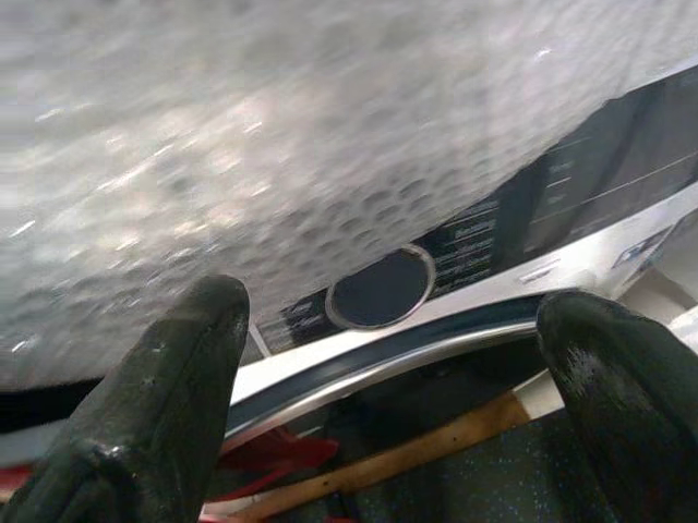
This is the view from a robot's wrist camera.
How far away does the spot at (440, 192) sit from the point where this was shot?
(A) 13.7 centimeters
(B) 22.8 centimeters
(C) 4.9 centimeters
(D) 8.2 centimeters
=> A
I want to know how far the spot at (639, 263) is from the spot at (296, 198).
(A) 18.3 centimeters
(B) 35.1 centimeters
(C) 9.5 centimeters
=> B
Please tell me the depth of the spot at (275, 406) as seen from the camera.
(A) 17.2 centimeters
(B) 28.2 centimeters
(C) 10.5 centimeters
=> B
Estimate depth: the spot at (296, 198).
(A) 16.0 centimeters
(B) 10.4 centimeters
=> B
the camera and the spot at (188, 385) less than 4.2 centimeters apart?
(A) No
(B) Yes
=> A
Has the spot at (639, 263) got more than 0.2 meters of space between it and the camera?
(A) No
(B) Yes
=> B
